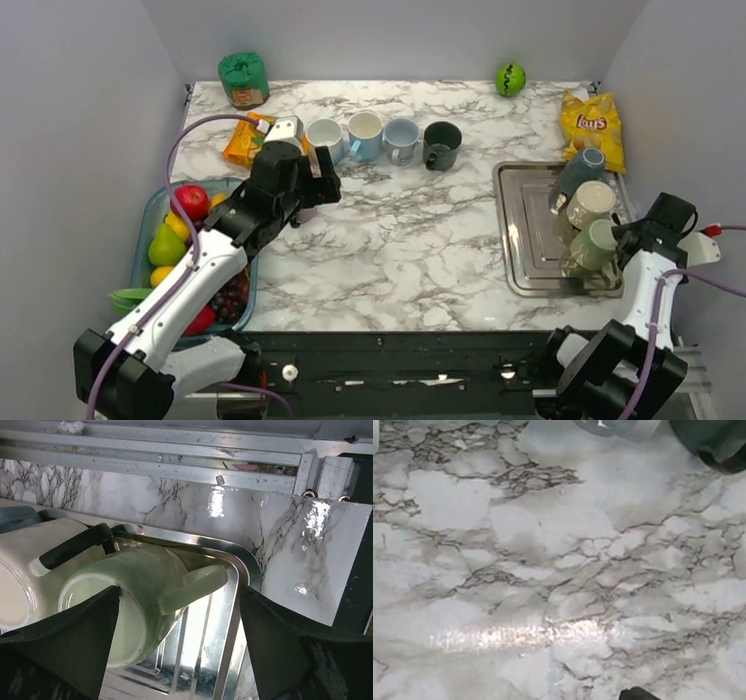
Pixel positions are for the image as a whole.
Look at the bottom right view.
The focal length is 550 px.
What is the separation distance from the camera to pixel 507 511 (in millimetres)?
385

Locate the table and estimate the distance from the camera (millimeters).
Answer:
(524,638), 368 millimeters

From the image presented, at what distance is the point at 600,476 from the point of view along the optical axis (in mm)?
423

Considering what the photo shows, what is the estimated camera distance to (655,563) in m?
0.425

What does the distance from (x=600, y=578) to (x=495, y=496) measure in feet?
0.308

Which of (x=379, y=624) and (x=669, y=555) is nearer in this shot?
(x=379, y=624)

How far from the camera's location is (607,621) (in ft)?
1.304

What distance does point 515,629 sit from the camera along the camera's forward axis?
368mm

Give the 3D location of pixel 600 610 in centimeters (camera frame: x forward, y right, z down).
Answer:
(39.7, 2.8, 3.6)

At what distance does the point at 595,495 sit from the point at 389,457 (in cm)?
15.0

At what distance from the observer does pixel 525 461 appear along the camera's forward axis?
400 mm

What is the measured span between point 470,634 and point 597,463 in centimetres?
16.2

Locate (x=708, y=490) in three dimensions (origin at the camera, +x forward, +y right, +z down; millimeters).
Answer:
(462, 115, -52)

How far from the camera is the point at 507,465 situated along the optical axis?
394 mm

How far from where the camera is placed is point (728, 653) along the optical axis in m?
0.434

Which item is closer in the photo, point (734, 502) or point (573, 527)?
point (573, 527)

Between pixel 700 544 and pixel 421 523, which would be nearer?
pixel 421 523

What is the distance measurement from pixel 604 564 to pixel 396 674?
6.61 inches
